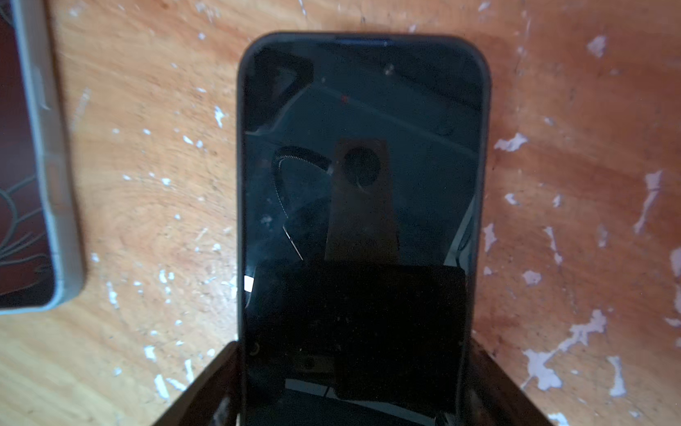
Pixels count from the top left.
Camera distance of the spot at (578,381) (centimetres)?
10.8 cm
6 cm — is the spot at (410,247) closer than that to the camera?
No
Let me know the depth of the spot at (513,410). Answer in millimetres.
65 mm
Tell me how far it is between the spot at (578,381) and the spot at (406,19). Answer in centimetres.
15.0 cm
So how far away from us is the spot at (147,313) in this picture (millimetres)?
138 mm
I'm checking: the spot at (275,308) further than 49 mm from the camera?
Yes
